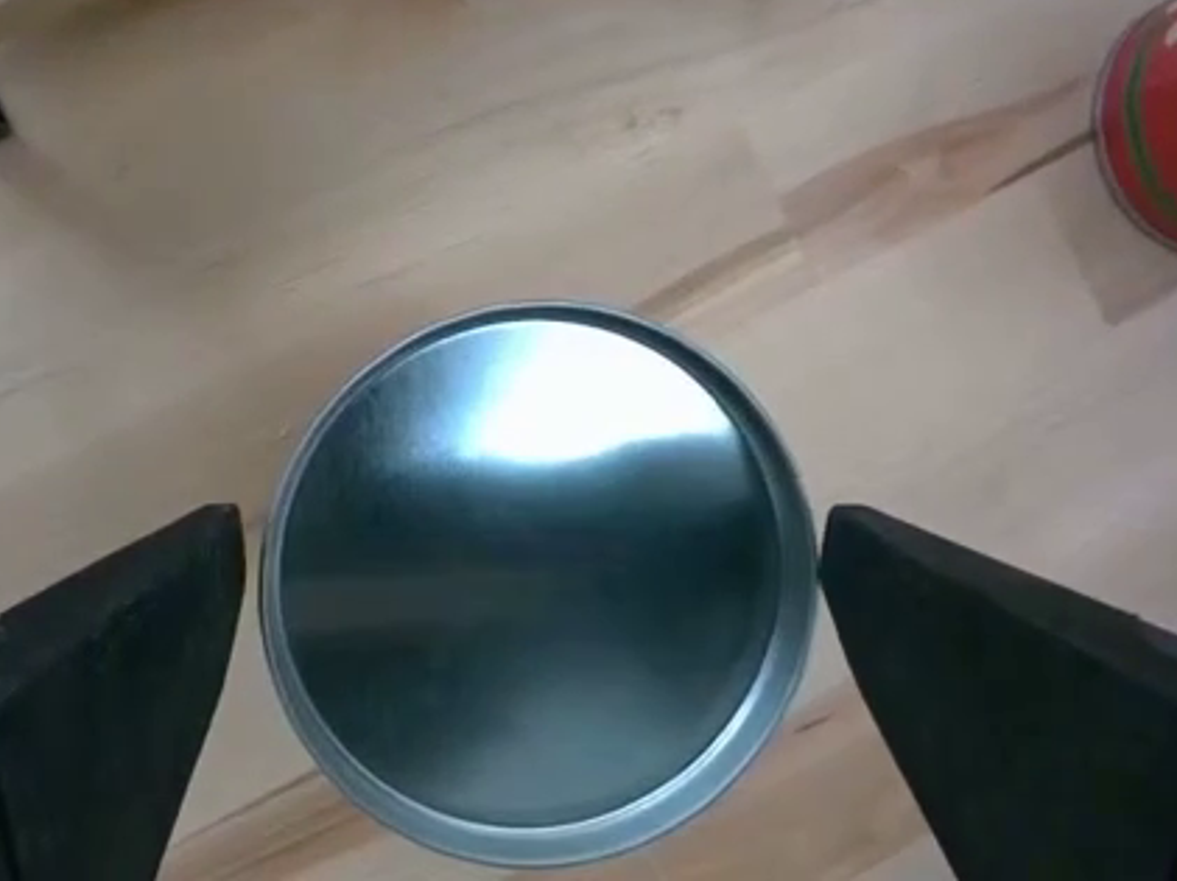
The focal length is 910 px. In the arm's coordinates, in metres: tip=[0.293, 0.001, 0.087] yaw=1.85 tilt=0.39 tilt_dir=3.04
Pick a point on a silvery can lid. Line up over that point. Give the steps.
Silvery can lid: at (532, 577)
Going straight down, the gripper lands at: (538, 543)
Error right in the image ≈ 0.000 m
Error up in the image ≈ -0.004 m
Image right, in the arm's axes = (cos(yaw), sin(yaw)) = (cos(1.85), sin(1.85)) = (-0.276, 0.961)
Image up, in the arm's axes = (-sin(yaw), cos(yaw)) = (-0.961, -0.276)
Move = error right × image right + error up × image up = 0.000 × (-0.276, 0.961) + (-0.004) × (-0.961, -0.276) = (0.004, 0.001) m
Target = tip + move = (0.293, 0.001) + (0.004, 0.001) = (0.297, 0.002) m
Length of the move = √(0.004² + 0.001²) = 0.004 m
Lined up already (within 0.02 m)? 0.004 < 0.02, so yes
